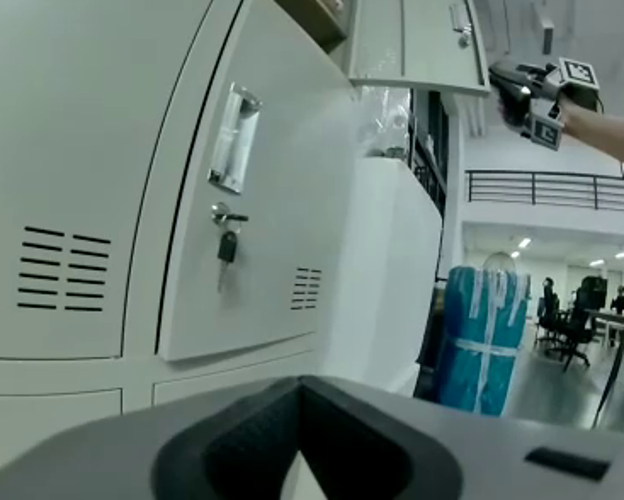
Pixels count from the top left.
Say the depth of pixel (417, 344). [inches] 30.4in.
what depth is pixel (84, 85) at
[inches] 5.2in.
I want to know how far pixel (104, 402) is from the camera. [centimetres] 16.5cm.
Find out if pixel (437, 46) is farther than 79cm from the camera No.
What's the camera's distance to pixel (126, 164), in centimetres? 17.2cm.
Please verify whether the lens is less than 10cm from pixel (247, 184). No.
